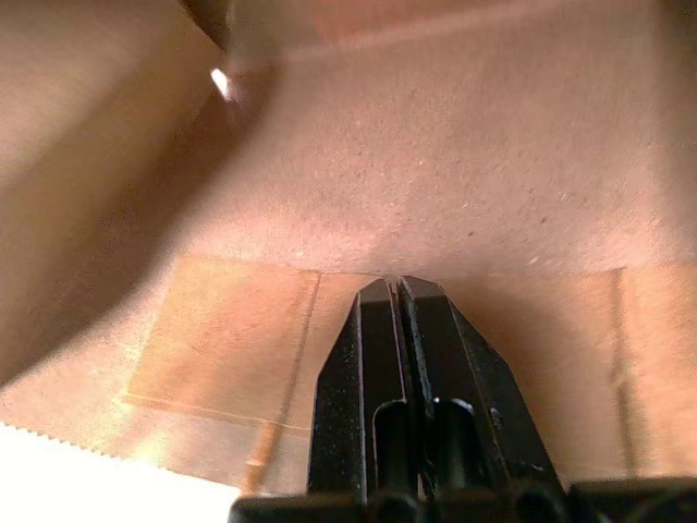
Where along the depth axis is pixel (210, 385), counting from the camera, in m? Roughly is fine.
0.11
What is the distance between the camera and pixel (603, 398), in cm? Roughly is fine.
8
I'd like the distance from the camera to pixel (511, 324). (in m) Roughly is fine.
0.10
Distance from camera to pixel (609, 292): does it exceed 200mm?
Nope
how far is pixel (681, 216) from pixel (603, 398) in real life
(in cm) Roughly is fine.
5
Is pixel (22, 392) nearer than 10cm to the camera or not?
Nope
